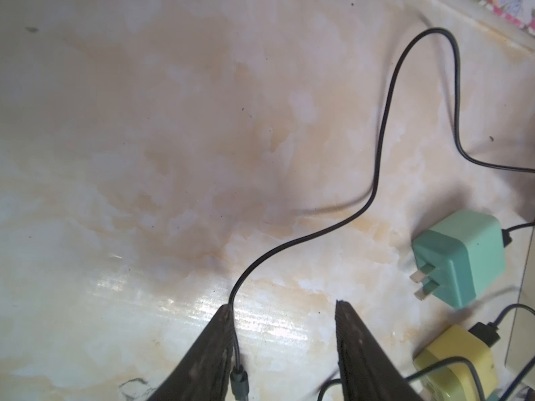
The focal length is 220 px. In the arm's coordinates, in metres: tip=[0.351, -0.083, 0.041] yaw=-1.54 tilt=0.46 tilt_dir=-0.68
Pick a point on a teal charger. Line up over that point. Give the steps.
Teal charger: pixel (458, 249)
Spot straight below the gripper: (265, 285)
Error right in the image ≈ 0.109 m
Error up in the image ≈ 0.016 m
Image right, in the arm's axes = (cos(yaw), sin(yaw)) = (cos(-1.54), sin(-1.54)) = (0.031, -1.000)
Image up, in the arm's axes = (-sin(yaw), cos(yaw)) = (1.000, 0.031)
Move = error right × image right + error up × image up = 0.109 × (0.031, -1.000) + 0.016 × (1.000, 0.031) = (0.019, -0.109) m
Target = tip + move = (0.351, -0.083) + (0.019, -0.109) = (0.370, -0.192) m
Distance to move = √(0.019² + (-0.109)²) = 0.111 m
Lined up already (within 0.02 m)? 0.111 ≥ 0.02, so no
